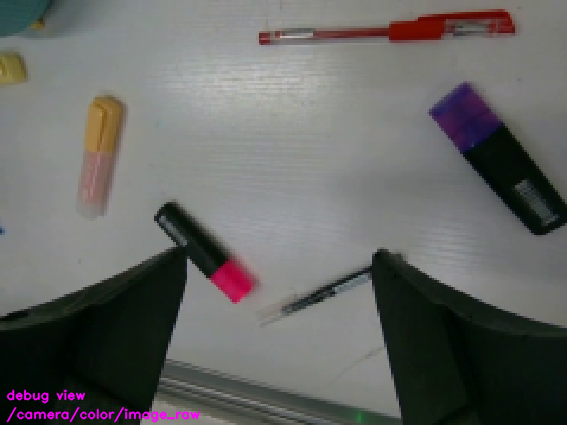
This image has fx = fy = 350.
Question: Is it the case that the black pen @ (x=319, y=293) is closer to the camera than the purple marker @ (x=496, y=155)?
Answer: no

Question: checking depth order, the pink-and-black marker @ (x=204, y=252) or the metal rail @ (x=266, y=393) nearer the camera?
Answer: the pink-and-black marker

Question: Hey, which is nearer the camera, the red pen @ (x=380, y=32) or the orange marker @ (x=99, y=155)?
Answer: the red pen

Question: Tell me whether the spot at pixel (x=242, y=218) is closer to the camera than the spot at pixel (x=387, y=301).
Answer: no

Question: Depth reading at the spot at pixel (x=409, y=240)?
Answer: 251 mm

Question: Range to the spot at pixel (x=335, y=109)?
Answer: 235 mm

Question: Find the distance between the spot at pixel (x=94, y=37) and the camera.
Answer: 273 mm

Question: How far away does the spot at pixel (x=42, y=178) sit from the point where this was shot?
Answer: 347 mm

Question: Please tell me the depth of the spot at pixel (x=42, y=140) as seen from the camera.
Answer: 329 mm

